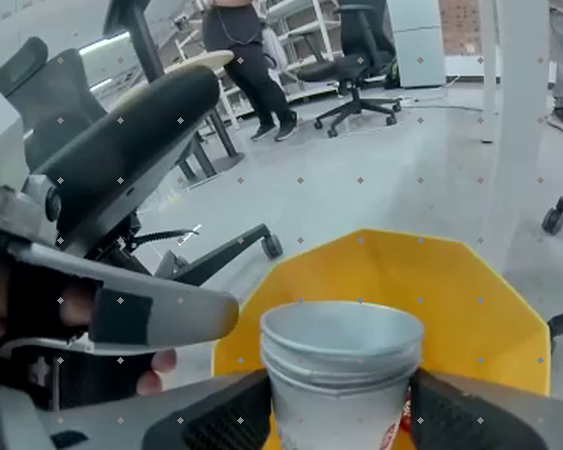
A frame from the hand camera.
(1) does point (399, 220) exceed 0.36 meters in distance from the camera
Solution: Yep.
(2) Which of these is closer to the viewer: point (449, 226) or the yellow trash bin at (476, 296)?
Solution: yellow trash bin at (476, 296)
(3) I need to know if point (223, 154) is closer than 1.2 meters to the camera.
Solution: Nope.
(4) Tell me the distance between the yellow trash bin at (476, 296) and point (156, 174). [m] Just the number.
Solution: 0.371
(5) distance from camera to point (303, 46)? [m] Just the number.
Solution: 3.091
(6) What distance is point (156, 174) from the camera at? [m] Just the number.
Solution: 0.289
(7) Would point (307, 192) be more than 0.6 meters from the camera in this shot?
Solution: Yep.
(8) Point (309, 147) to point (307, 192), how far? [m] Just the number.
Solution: 0.630
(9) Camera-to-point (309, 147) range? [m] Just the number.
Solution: 1.468
